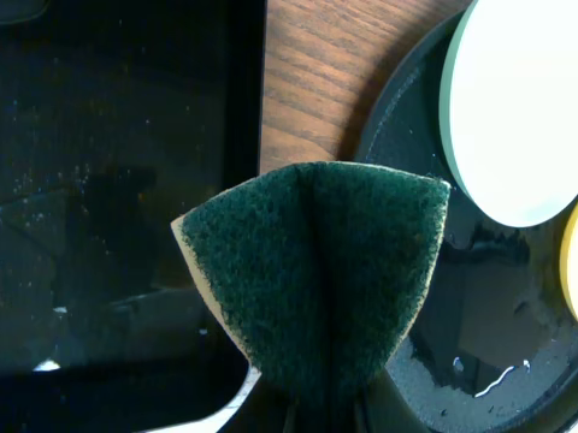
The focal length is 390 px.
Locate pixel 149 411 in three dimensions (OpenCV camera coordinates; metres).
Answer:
(-0.065, 0.092, 0.188)

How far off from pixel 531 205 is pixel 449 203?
7.3 cm

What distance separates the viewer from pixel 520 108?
0.273m

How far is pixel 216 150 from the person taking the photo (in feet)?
0.692

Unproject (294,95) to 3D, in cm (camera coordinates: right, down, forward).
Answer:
(0.4, -7.0, 22.8)

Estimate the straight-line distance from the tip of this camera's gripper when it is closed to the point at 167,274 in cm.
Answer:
13.1

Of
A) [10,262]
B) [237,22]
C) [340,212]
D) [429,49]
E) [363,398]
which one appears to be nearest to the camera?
[363,398]

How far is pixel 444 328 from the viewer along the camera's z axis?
0.281m

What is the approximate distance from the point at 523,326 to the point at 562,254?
7.2cm

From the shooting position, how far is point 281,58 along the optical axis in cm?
22.3

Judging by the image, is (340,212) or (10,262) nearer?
(340,212)

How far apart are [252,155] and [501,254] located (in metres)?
0.228

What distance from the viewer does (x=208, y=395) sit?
19.5cm

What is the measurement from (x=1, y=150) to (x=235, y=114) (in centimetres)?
10.3

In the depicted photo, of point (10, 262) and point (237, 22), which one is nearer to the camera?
point (10, 262)

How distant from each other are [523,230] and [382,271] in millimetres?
285

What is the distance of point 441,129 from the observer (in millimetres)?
246

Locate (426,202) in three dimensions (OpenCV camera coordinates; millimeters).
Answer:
(30, -3, 84)

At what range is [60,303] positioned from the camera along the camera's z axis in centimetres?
19.0

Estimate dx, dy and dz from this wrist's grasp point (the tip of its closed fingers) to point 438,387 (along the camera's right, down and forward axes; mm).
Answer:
(105, 95, 187)

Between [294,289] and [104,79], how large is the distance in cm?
15.8

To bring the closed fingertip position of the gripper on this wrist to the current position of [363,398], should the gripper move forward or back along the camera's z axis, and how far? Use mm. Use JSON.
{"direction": "back", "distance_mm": 25}

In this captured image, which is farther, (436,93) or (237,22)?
(436,93)

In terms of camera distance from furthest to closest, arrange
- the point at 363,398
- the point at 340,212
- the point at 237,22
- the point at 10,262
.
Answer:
1. the point at 237,22
2. the point at 10,262
3. the point at 340,212
4. the point at 363,398

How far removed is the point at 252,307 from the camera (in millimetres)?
81

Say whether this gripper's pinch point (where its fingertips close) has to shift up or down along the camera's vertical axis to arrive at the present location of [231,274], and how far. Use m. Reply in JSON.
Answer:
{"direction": "up", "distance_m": 0.022}

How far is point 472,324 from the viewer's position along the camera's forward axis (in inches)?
11.49
